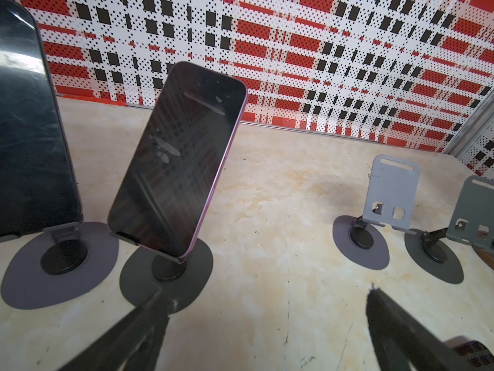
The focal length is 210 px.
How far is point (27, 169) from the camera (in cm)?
14.9
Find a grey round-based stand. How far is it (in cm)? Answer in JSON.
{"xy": [181, 286], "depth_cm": 20.7}
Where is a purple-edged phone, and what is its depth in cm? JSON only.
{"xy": [161, 202], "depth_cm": 16.7}
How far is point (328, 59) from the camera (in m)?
0.489
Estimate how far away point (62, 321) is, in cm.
17.0
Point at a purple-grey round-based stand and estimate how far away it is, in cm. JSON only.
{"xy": [31, 289], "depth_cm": 18.0}
